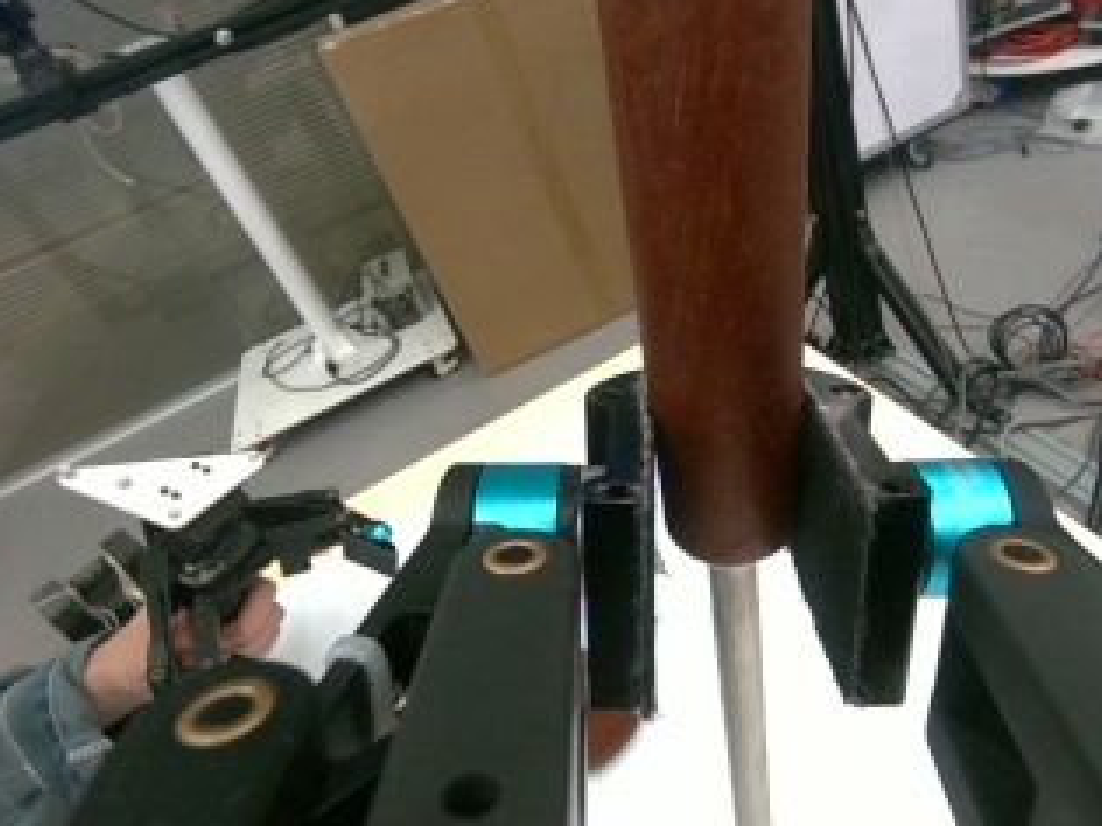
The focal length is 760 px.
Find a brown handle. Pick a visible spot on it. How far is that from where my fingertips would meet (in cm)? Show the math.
Where the fingertips would meet: pixel (704, 448), depth: about 11.2 cm
Brown handle: pixel (701, 43), depth: about 6.7 cm
Ahead = object depth - fingertip depth = 6.7 - 11.2 = -4.5 cm
Right of the fingertips: about -0.4 cm
Down from the fingertips: about -3.8 cm
Straight-line distance = sqrt(ahead^2 + right^2 + down^2) = sqrt((-4.5)^2 + (-0.4)^2 + (-3.8)^2) = 5.9 cm
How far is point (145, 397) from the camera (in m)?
2.473
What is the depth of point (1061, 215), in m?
1.898
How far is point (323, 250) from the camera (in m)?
2.416
